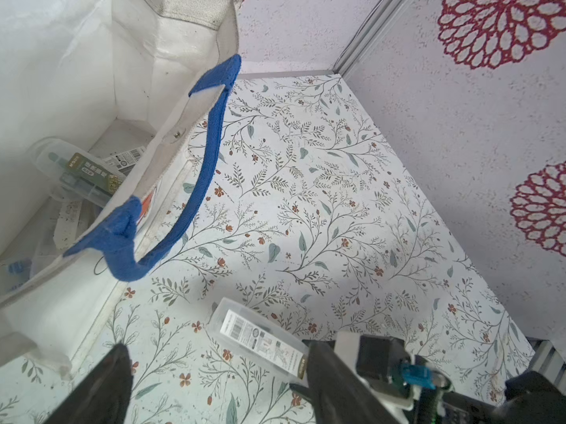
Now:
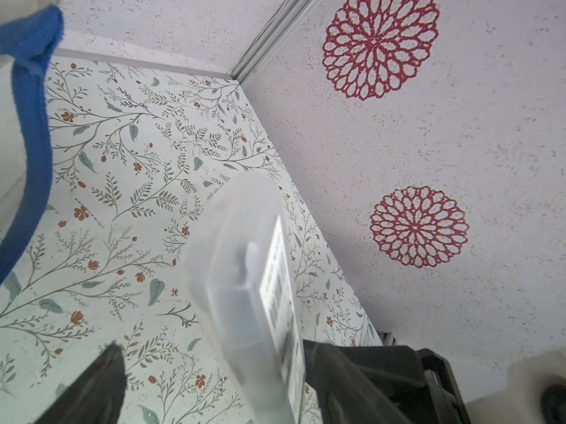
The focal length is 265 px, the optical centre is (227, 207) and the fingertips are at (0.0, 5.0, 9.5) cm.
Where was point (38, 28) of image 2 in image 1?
[232, 67]
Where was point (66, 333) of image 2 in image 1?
[215, 271]
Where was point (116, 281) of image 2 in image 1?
[244, 241]
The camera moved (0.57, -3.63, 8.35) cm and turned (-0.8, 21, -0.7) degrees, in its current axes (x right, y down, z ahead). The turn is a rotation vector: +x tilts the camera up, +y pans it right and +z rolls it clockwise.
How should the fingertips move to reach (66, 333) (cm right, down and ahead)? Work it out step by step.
In image 1: (215, 271)
Lens distortion: small
With the camera's turn undone = (215, 271) rotated by (0.8, -21, 0.7) degrees = (111, 272)
Parallax in y = 272 - 333 = -61 px
Pixels from centre = 272 - 207 = 65 px
Depth = (focal length * move down - pixels from centre * move ahead) / parallax = (265 * (-3.63) - 65 * 8.35) / (-61) = (-961.95 - 542.75) / (-61) = -1504.7 / (-61) = 24.7 cm
Right of the camera ~ -14.9 cm
Down from the camera ~ 11.0 cm
Offset = (right, down, depth) - fingertips = (-14.9, 11.0, 24.7) - (0.0, 5.0, 9.5) = (-14.9, 6.0, 15.2) cm
Would the fingertips close on that exact spot? no
